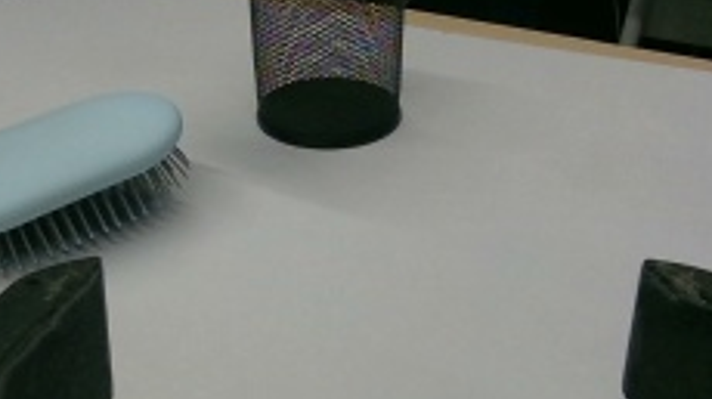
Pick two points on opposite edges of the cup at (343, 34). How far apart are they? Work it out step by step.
Real span ≈ 7.5 cm
Opposite edges: (252, 34), (400, 34)
Span in pixels = 400 - 252 = 148 px
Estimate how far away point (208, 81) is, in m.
0.440
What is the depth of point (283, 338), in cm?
24.5
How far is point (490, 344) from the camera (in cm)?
23.9
